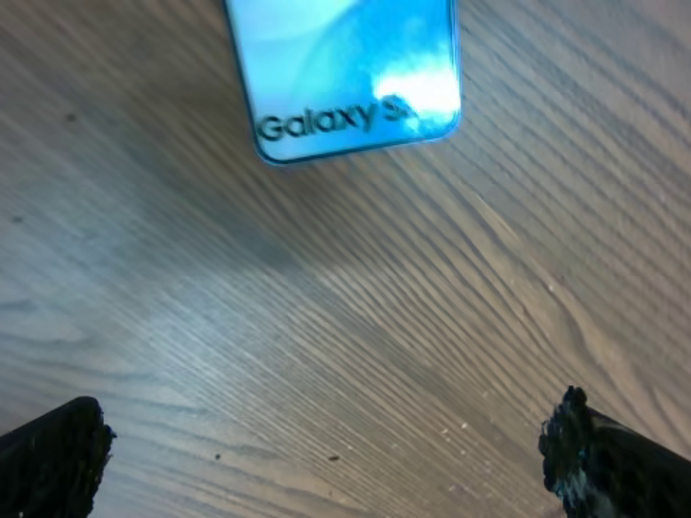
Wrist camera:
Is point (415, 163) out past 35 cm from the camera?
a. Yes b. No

b

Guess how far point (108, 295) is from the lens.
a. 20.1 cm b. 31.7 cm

a

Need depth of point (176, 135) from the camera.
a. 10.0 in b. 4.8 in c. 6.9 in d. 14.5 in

c

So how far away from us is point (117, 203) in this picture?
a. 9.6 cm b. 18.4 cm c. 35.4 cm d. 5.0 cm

b

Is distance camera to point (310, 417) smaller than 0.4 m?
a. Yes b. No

a

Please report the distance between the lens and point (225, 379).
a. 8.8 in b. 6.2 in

a

